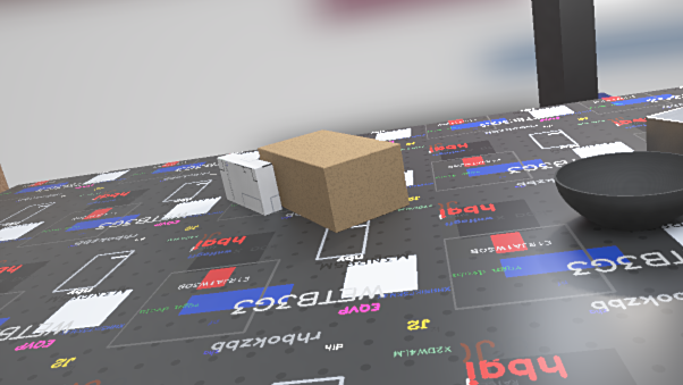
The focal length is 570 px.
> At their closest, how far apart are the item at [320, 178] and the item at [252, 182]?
Approx. 0.5 cm.
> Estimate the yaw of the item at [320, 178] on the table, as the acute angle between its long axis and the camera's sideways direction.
Approx. 60 degrees.
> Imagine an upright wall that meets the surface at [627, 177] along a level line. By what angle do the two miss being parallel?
Approx. 38 degrees.
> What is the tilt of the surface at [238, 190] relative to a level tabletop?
Approx. 90 degrees.
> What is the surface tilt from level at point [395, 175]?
Approx. 90 degrees.
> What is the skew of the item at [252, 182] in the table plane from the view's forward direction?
Approx. 31 degrees.
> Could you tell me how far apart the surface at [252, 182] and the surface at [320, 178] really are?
Approx. 13.5 cm.
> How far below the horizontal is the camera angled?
Approx. 17 degrees.
